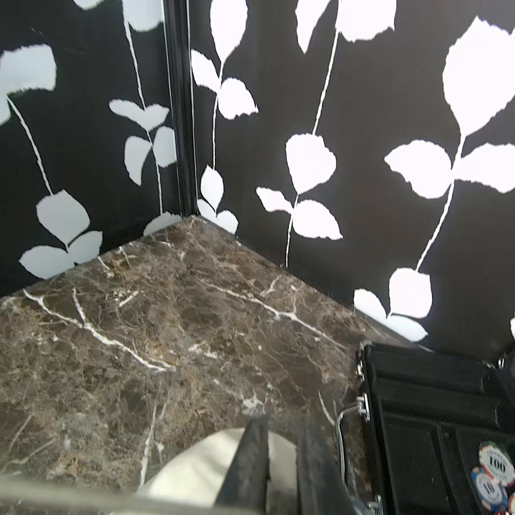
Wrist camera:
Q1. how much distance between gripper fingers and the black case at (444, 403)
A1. 39.2 cm

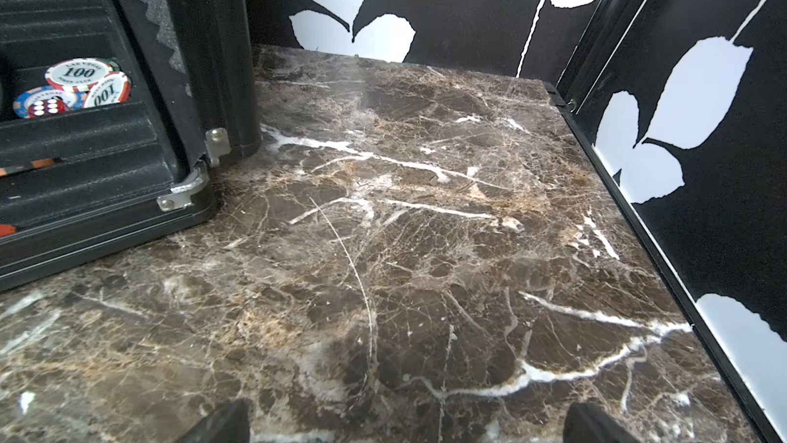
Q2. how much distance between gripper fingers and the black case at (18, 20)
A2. 41.6 cm

